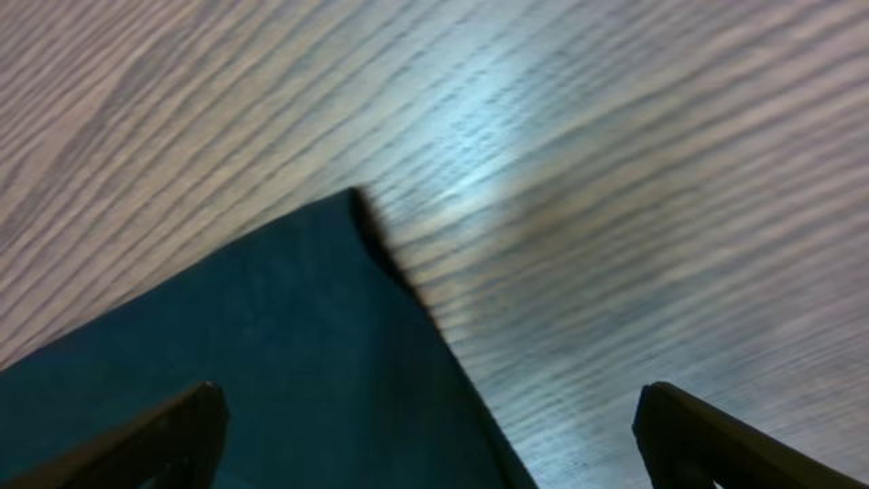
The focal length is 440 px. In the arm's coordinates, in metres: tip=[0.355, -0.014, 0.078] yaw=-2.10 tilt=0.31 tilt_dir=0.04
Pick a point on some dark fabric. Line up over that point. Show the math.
Dark fabric: at (291, 321)
Going straight down, the gripper lands at: (467, 295)
Offset right in the image ~ -0.078 m
Offset up in the image ~ -0.017 m
Image right, in the arm's axes = (cos(yaw), sin(yaw)) = (cos(-2.10), sin(-2.10)) = (-0.505, -0.863)
Image up, in the arm's axes = (-sin(yaw), cos(yaw)) = (0.863, -0.505)
Move = offset right * image right + offset up * image up = -0.078 * (-0.505, -0.863) + (-0.017) * (0.863, -0.505) = (0.025, 0.076) m
Target = tip + move = (0.355, -0.014) + (0.025, 0.076) = (0.380, 0.062) m
Length of the move = sqrt(0.025**2 + 0.076**2) = 0.080 m
Lined up already (within 0.02 m)? 0.080 >= 0.02, so no
